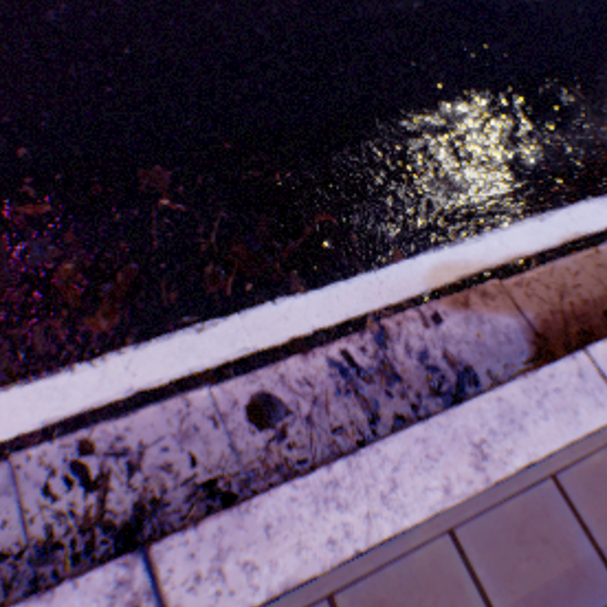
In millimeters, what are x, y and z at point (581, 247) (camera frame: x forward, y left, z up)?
(2670, -1096, 228)

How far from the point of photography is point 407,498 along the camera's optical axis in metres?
1.88

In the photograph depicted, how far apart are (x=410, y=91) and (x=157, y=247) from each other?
4.38 ft

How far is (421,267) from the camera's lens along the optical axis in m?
2.51

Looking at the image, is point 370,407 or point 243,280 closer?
point 370,407

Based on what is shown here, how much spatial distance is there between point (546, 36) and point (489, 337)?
72.7 inches

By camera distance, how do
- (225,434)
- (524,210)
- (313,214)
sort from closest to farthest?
(225,434), (313,214), (524,210)

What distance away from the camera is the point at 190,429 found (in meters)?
2.09

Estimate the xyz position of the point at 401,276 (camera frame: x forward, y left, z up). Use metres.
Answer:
(2.47, -0.35, 0.11)

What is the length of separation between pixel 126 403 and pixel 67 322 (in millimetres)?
321

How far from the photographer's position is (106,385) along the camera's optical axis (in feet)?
6.99

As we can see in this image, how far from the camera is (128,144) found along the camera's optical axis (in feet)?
8.44

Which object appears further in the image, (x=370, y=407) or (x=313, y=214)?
(x=313, y=214)

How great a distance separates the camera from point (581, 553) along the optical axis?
188 centimetres

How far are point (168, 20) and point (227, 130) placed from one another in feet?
2.19

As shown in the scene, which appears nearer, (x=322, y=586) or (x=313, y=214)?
(x=322, y=586)

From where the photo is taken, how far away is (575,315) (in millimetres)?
2482

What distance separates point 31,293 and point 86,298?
159 millimetres

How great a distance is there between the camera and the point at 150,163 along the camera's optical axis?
8.35 ft

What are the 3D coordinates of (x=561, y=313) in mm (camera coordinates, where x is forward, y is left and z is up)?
(2480, -932, -25)

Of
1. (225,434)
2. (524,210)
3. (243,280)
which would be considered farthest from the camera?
(524,210)

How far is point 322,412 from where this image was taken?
217cm

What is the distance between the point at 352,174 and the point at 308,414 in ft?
3.22
